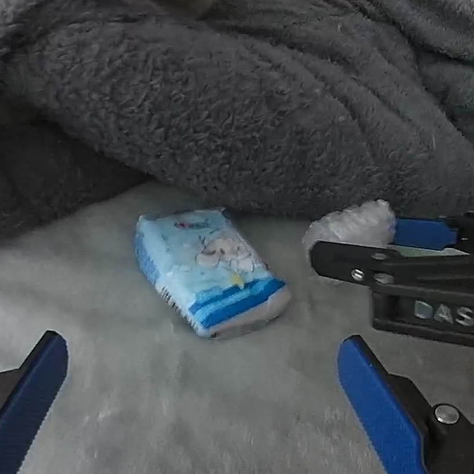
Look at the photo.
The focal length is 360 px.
**Question:** Give me the width of the blue tissue packet at pixel (195, 255), please. Report lengths in cm.
**Answer:** 7.1

